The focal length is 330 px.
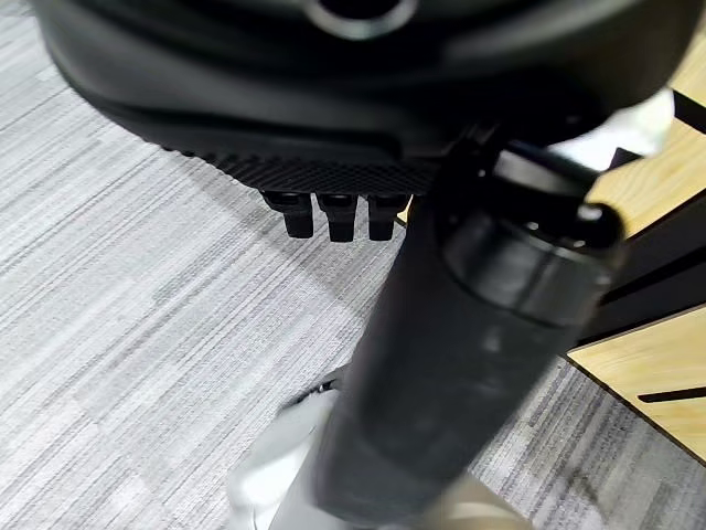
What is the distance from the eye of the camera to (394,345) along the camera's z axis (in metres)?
0.067

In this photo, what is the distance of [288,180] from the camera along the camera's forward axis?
7.8 centimetres

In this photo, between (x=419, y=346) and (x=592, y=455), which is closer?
(x=419, y=346)

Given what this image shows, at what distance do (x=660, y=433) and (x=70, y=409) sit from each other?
44.33 inches

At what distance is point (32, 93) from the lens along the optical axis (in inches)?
34.99

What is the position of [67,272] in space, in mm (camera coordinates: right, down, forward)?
(-643, -14, 705)

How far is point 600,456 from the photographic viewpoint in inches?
25.51

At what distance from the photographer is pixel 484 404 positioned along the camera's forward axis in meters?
0.064

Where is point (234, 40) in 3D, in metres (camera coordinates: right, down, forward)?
(-0.016, -0.028, 0.039)

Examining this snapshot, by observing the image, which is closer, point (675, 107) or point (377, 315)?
point (377, 315)

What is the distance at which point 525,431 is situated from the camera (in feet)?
2.157

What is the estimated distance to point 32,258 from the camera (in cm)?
71.3

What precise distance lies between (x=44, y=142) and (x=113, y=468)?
2.648ft

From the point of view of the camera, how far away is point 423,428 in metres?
0.071

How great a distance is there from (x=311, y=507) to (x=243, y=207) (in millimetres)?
744

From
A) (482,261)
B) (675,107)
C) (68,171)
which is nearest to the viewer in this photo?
(482,261)

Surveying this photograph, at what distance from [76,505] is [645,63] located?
827 mm

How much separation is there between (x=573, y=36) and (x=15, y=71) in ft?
4.857

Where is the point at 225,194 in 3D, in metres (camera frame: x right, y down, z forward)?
(-0.342, -0.197, 0.785)

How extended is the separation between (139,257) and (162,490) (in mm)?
457

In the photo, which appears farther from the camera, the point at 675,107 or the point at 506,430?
the point at 506,430

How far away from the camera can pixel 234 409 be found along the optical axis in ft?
2.009

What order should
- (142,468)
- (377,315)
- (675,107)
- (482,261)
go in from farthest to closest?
(142,468)
(675,107)
(377,315)
(482,261)
